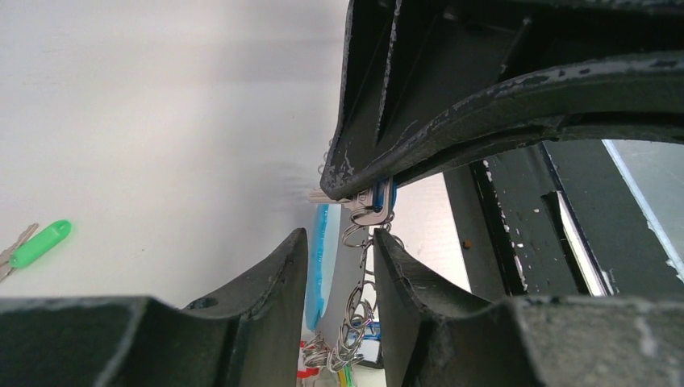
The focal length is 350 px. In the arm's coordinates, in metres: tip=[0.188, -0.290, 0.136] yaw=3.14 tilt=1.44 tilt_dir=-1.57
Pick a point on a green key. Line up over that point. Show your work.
Green key: pixel (24, 255)
Where the gripper would land: (347, 309)
Error right in the image ≈ -0.259 m
Error up in the image ≈ 0.044 m
Image right, in the arm's axes = (cos(yaw), sin(yaw)) = (cos(3.14), sin(3.14)) = (-1.000, 0.002)
Image up, in the arm's axes = (-sin(yaw), cos(yaw)) = (-0.002, -1.000)
Move = error right × image right + error up × image up = -0.259 × (-1.000, 0.002) + 0.044 × (-0.002, -1.000) = (0.259, -0.045) m
Goal = tip + move = (0.188, -0.290) + (0.259, -0.045) = (0.447, -0.335) m
Distance to move = √(0.259² + (-0.045)²) = 0.263 m
Lined up already (within 0.02 m)? 0.263 ≥ 0.02, so no
